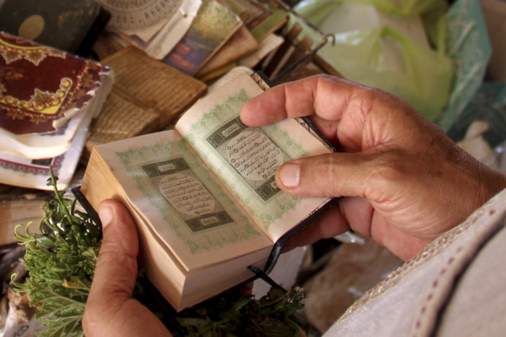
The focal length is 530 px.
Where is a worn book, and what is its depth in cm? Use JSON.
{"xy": [208, 192], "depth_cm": 33.3}
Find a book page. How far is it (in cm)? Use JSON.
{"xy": [181, 199], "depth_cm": 31.9}
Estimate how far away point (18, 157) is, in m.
0.41
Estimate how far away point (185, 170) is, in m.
0.34
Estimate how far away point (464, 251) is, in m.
0.21
